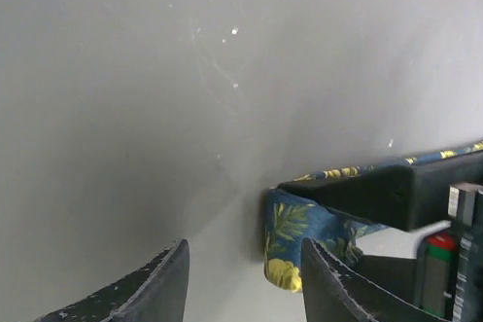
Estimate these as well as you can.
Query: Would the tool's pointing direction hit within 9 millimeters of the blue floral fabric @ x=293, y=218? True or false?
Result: false
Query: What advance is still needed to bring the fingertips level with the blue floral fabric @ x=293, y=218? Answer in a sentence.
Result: The forward offset of the blue floral fabric @ x=293, y=218 from the gripper's fingertips along the tool axis is 16 millimeters.
